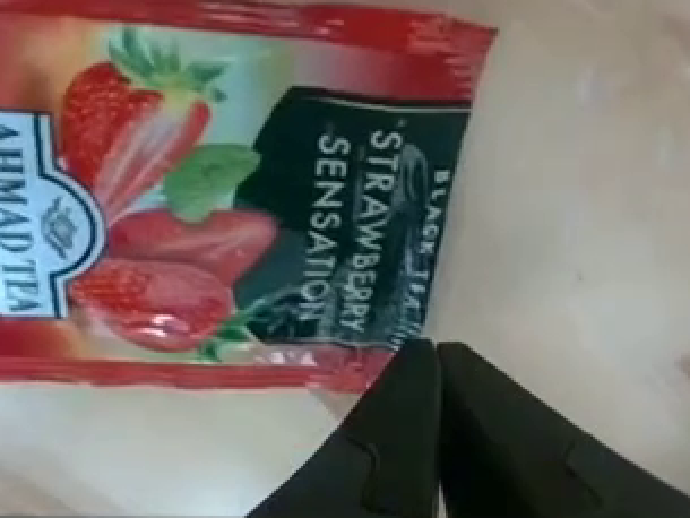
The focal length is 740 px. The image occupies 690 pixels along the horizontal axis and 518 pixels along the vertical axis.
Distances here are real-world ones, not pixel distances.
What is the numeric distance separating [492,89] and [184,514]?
0.101m

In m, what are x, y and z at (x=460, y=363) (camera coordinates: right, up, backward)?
(0.015, -0.014, -0.097)

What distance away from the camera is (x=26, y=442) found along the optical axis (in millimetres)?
130

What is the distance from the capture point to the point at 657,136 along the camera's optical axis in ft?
0.340

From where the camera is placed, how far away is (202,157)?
0.094m

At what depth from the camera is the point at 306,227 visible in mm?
101

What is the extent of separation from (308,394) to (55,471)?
0.049 metres

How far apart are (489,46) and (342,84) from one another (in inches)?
0.77

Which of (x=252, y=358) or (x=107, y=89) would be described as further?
(x=252, y=358)

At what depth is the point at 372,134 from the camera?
0.095 meters

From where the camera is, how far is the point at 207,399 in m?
0.127

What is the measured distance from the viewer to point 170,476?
0.138 m

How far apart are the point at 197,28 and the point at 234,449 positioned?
0.259 ft

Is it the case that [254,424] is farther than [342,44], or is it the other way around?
[254,424]

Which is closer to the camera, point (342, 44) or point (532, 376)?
point (342, 44)

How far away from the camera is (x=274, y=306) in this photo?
0.108 m

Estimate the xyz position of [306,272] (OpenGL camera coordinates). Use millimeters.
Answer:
(-5, -2, -105)

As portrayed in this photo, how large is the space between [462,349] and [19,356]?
0.064 meters

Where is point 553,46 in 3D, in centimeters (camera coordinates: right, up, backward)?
(2.7, 2.8, -9.5)

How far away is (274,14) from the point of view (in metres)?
0.087

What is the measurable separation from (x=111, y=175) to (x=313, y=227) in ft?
0.089
